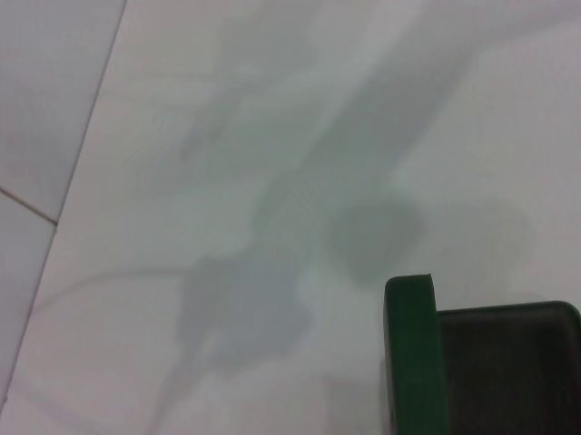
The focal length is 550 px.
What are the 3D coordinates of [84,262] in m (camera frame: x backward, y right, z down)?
(-0.405, -0.145, 0.031)

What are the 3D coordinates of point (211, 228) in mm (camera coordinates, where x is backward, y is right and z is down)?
(-375, -50, 6)

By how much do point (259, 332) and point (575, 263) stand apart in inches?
6.21

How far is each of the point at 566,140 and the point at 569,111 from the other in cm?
2.0

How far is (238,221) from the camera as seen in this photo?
367 millimetres

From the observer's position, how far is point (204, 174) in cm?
40.8

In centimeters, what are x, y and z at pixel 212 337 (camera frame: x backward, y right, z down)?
(-31.2, -4.0, 6.7)

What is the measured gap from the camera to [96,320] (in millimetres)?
362

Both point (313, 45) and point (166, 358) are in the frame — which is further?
point (313, 45)

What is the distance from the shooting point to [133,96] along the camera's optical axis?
0.50 m

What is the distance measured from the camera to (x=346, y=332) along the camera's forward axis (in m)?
0.28

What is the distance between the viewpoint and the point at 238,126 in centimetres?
41.5

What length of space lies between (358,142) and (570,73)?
124 millimetres

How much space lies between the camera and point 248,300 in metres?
0.32

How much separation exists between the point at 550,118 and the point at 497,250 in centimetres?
8.7

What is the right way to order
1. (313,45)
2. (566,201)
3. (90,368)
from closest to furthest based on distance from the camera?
(566,201), (90,368), (313,45)

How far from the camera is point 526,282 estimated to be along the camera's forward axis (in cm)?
25.3

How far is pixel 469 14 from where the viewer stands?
1.164ft

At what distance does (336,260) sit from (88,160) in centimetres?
26.9

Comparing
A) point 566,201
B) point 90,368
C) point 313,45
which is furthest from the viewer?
point 313,45

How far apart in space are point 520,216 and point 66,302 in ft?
0.97

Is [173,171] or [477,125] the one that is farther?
[173,171]

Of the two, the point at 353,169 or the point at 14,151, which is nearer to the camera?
the point at 353,169
